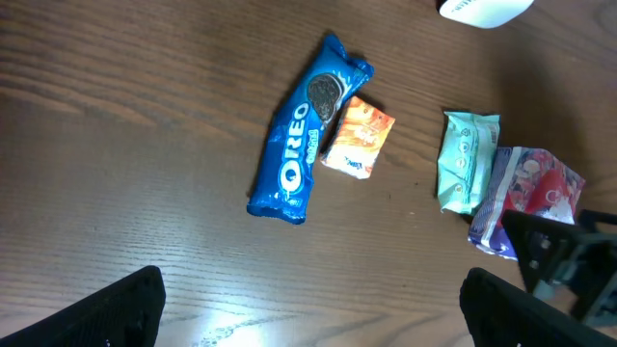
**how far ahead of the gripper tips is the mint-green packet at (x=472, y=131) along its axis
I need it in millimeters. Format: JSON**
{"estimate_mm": 270}

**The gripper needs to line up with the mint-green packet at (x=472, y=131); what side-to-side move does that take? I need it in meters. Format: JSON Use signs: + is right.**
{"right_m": 0.184}

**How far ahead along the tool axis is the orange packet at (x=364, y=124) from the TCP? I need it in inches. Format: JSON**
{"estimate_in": 9.2}

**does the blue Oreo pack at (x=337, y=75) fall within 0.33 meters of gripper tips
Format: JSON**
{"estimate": true}

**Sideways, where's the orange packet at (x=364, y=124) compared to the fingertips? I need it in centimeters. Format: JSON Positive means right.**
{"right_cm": 5.4}

